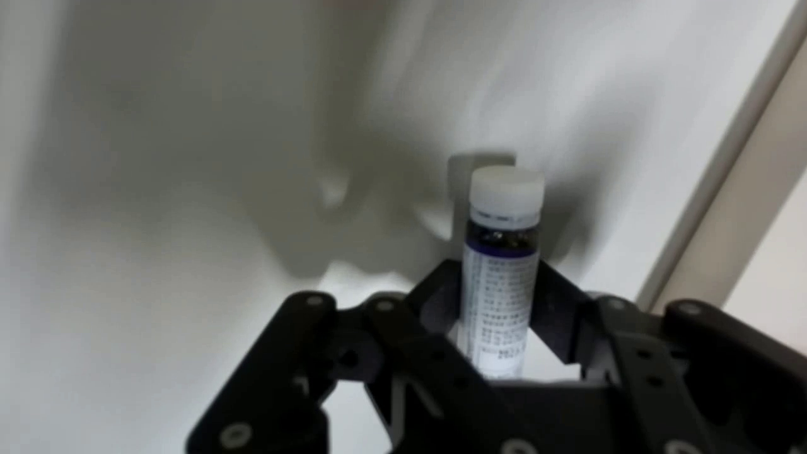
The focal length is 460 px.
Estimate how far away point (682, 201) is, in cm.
17.5
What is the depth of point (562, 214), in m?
0.170
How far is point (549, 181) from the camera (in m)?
0.164
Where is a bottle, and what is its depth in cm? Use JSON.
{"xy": [500, 254], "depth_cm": 14.4}
